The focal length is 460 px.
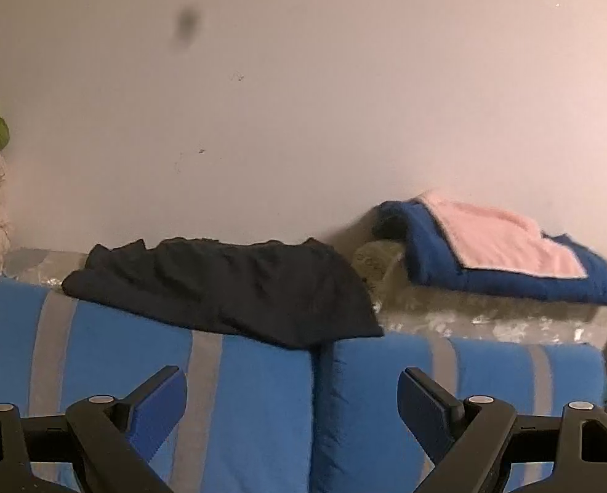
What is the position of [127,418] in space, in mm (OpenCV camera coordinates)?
(-40, 39, 92)

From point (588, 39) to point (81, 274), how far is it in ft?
3.978

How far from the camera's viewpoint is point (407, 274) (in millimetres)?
692

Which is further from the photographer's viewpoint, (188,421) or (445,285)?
(445,285)

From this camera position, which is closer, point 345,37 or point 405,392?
point 405,392

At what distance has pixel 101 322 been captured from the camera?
53.1 centimetres

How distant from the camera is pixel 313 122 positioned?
2.774ft

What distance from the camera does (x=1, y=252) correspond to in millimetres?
653

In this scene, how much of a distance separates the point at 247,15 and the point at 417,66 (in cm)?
35.3

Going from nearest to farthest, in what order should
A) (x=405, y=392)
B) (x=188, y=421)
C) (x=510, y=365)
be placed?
(x=405, y=392) < (x=188, y=421) < (x=510, y=365)

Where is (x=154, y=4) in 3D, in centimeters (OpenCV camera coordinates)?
(-28.8, -48.1, 76.7)

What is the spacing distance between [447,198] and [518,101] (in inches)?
11.41

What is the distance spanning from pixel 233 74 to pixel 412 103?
356 mm

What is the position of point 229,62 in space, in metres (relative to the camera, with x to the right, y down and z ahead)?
(-0.139, -0.351, 0.806)

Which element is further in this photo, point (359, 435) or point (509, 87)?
point (509, 87)

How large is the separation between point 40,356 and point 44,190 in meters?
0.433

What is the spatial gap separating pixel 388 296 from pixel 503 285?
0.194m

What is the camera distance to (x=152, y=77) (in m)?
0.791

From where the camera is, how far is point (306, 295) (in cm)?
67.0

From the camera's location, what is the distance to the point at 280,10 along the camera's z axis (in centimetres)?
80.2

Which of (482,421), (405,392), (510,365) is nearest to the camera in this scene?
(482,421)

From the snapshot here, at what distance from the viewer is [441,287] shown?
0.682 metres

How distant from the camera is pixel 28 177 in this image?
78.0 centimetres
